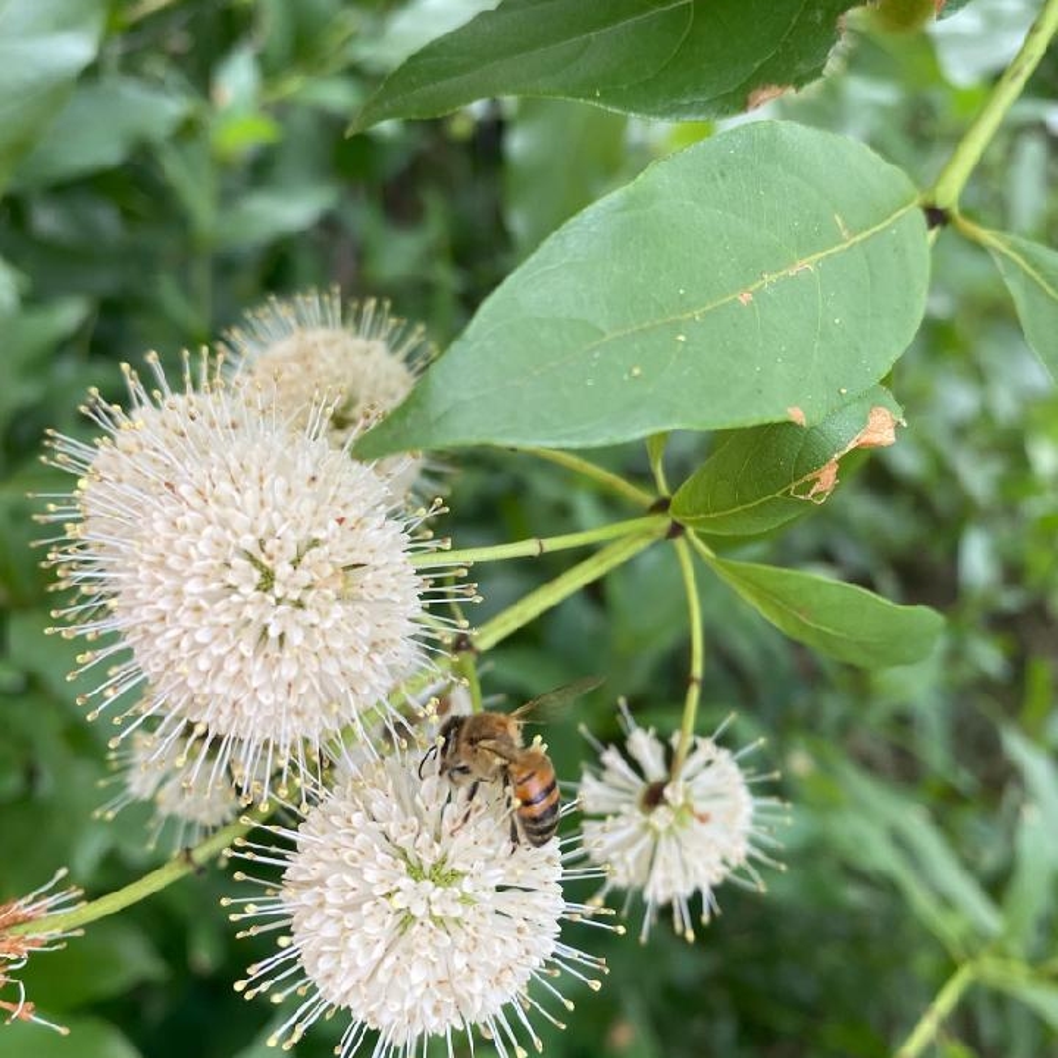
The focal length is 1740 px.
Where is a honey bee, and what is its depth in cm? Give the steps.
Pixel: (507, 760)
Opposite edges: (478, 713), (553, 835)
Apparent size = sqrt((553 - 478)**2 + (835 - 713)**2) = 143 px
Actual size ~ 1.2 cm
Distance = focal length * actual size / apparent size = 1740 * 1.2 / 143 = 14.6 cm
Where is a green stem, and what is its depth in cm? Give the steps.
Pixel: (541, 544)
Opposite edges: (415, 565), (667, 523)
Apparent size = sqrt((667 - 415)**2 + (565 - 523)**2) = 255 px
Actual size ~ 2.2 cm
Distance = focal length * actual size / apparent size = 1740 * 2.2 / 255 = 15.0 cm
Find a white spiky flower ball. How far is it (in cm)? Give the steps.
Pixel: (235, 575)
Opposite edges: (88, 407), (365, 722)
Apparent size = sqrt((365 - 88)**2 + (722 - 407)**2) = 419 px
Actual size ~ 3.5 cm
Distance = focal length * actual size / apparent size = 1740 * 3.5 / 419 = 14.5 cm
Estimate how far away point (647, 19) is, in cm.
15.1
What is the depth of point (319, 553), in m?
0.145
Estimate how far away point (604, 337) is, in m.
0.123
